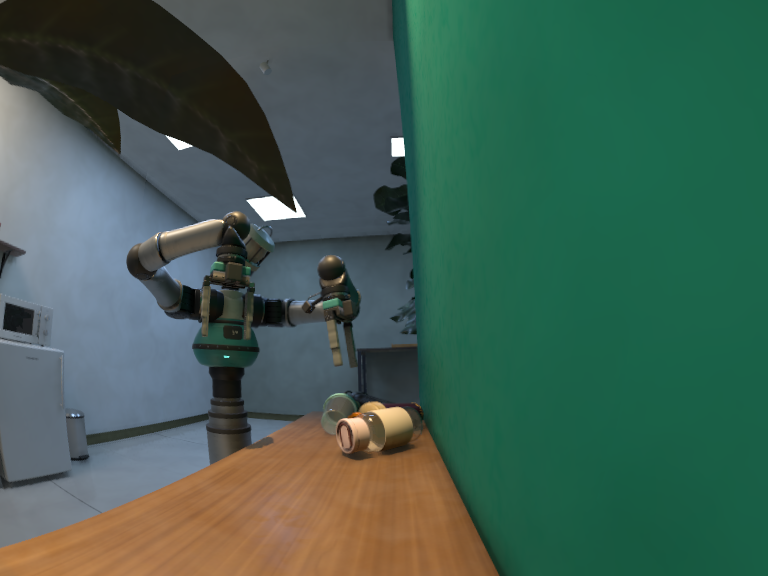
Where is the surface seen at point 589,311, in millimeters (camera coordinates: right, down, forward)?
(84, 10, 110)

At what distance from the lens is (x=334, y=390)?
430.6 centimetres

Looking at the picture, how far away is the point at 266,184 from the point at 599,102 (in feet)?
0.42

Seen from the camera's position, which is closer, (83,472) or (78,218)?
(83,472)

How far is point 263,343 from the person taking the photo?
14.759ft

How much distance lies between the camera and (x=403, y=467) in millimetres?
474

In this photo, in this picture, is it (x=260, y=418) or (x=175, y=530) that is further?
(x=260, y=418)

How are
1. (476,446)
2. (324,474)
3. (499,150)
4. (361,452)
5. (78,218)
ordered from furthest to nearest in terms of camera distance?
1. (78,218)
2. (361,452)
3. (324,474)
4. (476,446)
5. (499,150)

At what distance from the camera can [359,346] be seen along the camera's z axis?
4442mm

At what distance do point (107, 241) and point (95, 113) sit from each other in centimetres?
327.5

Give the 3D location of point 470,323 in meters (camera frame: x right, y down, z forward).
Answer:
(0.092, 0.038, 0.323)

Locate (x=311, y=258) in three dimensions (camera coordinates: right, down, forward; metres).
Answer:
(-1.126, -0.458, 4.780)

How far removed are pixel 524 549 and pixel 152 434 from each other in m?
3.80

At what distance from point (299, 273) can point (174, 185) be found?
2320 millimetres

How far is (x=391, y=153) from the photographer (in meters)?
2.82

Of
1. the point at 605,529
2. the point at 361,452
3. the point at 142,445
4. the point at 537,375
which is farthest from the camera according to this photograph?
the point at 142,445

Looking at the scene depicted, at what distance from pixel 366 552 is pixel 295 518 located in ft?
0.35

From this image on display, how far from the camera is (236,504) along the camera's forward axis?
298 millimetres

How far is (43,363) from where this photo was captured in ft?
3.44

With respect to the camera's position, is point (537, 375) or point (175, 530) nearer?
point (537, 375)

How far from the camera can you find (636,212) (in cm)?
7.7

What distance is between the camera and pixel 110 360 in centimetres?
216.0
